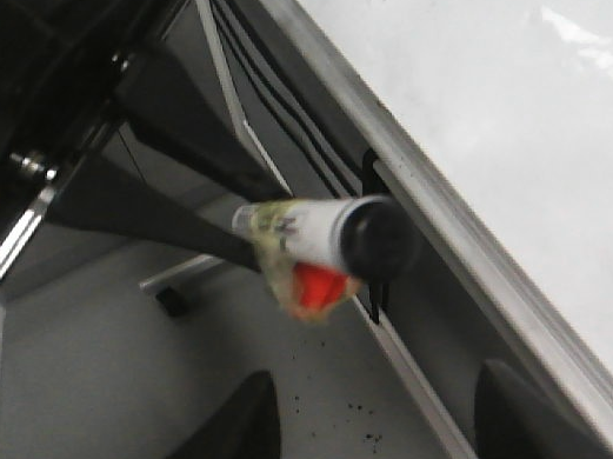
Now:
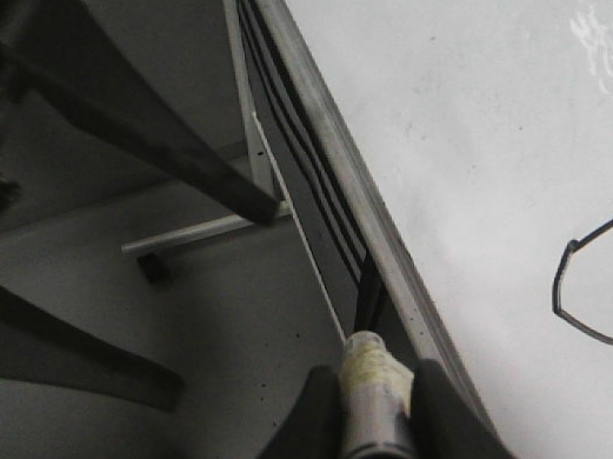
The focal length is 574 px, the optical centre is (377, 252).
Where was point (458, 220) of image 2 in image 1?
[428, 59]
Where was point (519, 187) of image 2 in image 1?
[477, 3]
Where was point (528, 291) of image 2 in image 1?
[502, 93]
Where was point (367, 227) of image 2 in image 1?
[348, 101]
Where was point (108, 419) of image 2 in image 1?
[149, 454]
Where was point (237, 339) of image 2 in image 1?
[264, 357]
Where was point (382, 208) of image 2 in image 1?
[359, 81]
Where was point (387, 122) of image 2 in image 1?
[350, 1]
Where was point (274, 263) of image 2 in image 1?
hidden
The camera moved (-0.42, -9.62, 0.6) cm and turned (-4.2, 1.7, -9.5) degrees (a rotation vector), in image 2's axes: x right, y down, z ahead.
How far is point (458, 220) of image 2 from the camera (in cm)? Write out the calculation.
In image 1: (428, 59)
Lens distortion: small
With the camera's turn undone = (428, 59) rotated by (4.2, -1.7, 9.5) degrees = (448, 22)
Shift in y = 22 - 220 = -198 px
Pixels from centre = 22 - 252 = -230 px
Depth = (focal length × move down - pixels from centre × move ahead) / shift = (574 × (-9.62) - (-230) × 0.6) / (-198) = (-5521.88 - (-138)) / (-198) = -5383.88 / (-198) = 27.2 cm
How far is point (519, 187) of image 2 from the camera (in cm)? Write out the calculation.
In image 1: (477, 3)
Lens distortion: small
With the camera's turn undone = (477, 3) rotated by (4.2, -1.7, 9.5) degrees = (507, -27)
Shift in y = -27 - 187 = -214 px
Pixels from centre = -27 - 252 = -279 px
Depth = (focal length × move down - pixels from centre × move ahead) / shift = (574 × (-9.62) - (-279) × 0.6) / (-214) = (-5521.88 - (-167.4)) / (-214) = -5354.48 / (-214) = 25.0 cm
